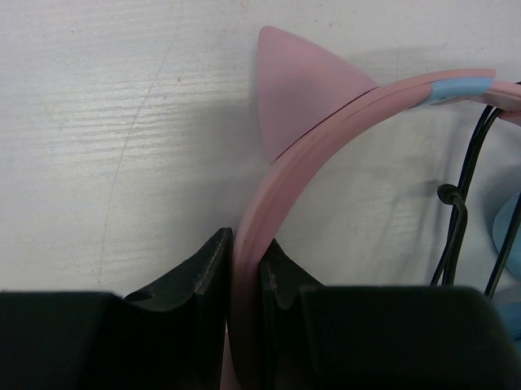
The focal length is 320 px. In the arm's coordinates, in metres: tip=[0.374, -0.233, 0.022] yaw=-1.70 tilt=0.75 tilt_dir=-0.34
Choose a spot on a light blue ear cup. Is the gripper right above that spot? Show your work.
Light blue ear cup: at (503, 217)
Going straight down, the gripper lands at: (244, 234)
Gap right in the picture ≈ 0.133 m
Gap up in the picture ≈ 0.006 m
Picture right, in the arm's axes = (cos(yaw), sin(yaw)) = (cos(-1.70), sin(-1.70)) = (-0.129, -0.992)
Picture up, in the arm's axes = (-sin(yaw), cos(yaw)) = (0.992, -0.129)
Move = gap right × picture right + gap up × picture up = 0.133 × (-0.129, -0.992) + 0.006 × (0.992, -0.129) = (-0.011, -0.133) m
Target = tip + move = (0.374, -0.233) + (-0.011, -0.133) = (0.363, -0.366) m
Length of the move = √((-0.011)² + (-0.133)²) = 0.133 m
Lined up (within 0.02 m)? 0.133 ≥ 0.02, so no
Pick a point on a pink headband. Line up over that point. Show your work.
Pink headband: at (317, 101)
Going straight down, the gripper lands at: (244, 234)
Gap right in the picture ≈ 0.022 m
Gap up in the picture ≈ 0.057 m
Picture right, in the arm's axes = (cos(yaw), sin(yaw)) = (cos(-1.70), sin(-1.70)) = (-0.129, -0.992)
Picture up, in the arm's axes = (-sin(yaw), cos(yaw)) = (0.992, -0.129)
Move = gap right × picture right + gap up × picture up = 0.022 × (-0.129, -0.992) + 0.057 × (0.992, -0.129) = (0.054, -0.029) m
Target = tip + move = (0.374, -0.233) + (0.054, -0.029) = (0.428, -0.262) m
Length of the move = √(0.054² + (-0.029)²) = 0.061 m
Lined up before the move (within 0.02 m)? 0.061 ≥ 0.02, so no
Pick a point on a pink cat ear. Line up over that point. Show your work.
Pink cat ear: at (306, 83)
Going straight down, the gripper lands at: (244, 234)
Gap right in the picture ≈ 0.020 m
Gap up in the picture ≈ 0.065 m
Picture right, in the arm's axes = (cos(yaw), sin(yaw)) = (cos(-1.70), sin(-1.70)) = (-0.129, -0.992)
Picture up, in the arm's axes = (-sin(yaw), cos(yaw)) = (0.992, -0.129)
Move = gap right × picture right + gap up × picture up = 0.020 × (-0.129, -0.992) + 0.065 × (0.992, -0.129) = (0.062, -0.028) m
Target = tip + move = (0.374, -0.233) + (0.062, -0.028) = (0.436, -0.261) m
Length of the move = √(0.062² + (-0.028)²) = 0.068 m
Lined up before the move (within 0.02 m)? 0.068 ≥ 0.02, so no
